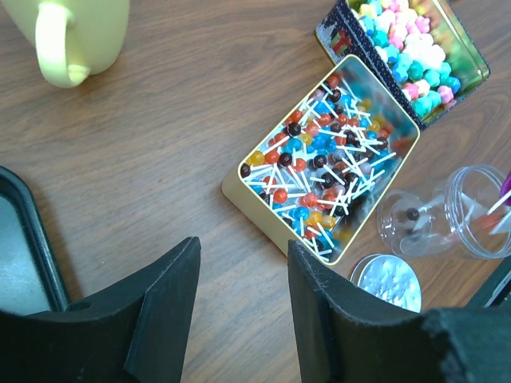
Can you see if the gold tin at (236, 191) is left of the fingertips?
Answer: Yes
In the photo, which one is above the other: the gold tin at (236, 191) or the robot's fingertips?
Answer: In the photo, the gold tin at (236, 191) is above the robot's fingertips.
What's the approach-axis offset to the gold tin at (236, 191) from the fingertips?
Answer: About 93 mm along the axis.
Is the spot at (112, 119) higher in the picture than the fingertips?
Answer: Yes.
